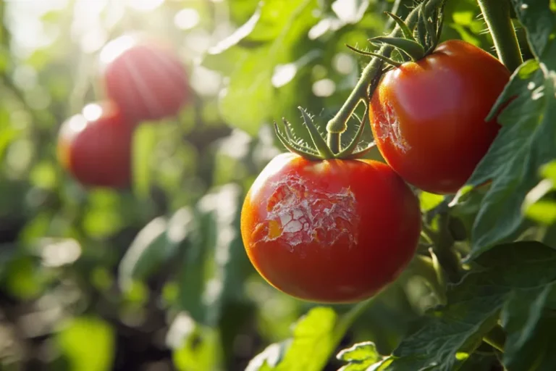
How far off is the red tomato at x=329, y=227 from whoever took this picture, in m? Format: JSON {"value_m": 0.40}
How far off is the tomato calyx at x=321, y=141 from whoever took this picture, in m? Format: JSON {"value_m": 0.41}
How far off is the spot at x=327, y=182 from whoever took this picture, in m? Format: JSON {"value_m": 0.40}
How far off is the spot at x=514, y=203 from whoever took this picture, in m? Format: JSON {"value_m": 0.35}
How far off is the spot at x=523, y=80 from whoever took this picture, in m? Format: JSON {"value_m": 0.36}
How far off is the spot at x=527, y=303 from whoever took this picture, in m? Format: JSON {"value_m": 0.39}
